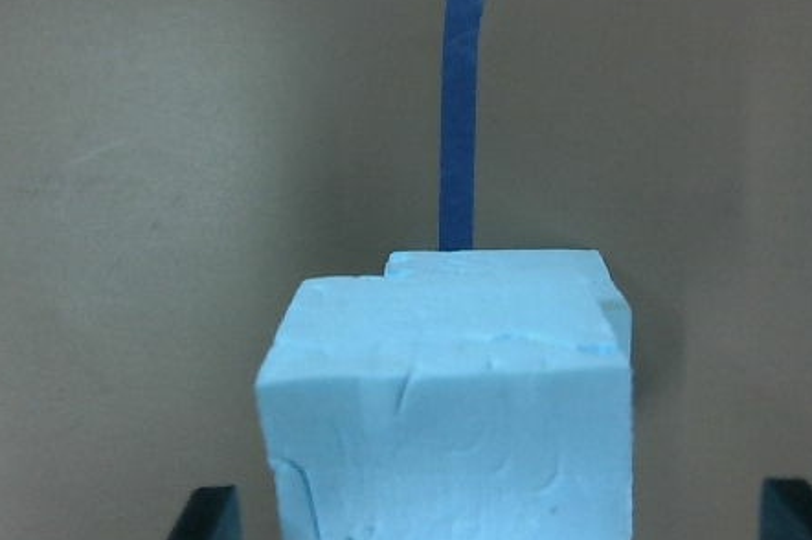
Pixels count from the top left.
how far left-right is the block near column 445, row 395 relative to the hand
0.009 m to the left

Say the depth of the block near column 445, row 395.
Roughly 0.144 m

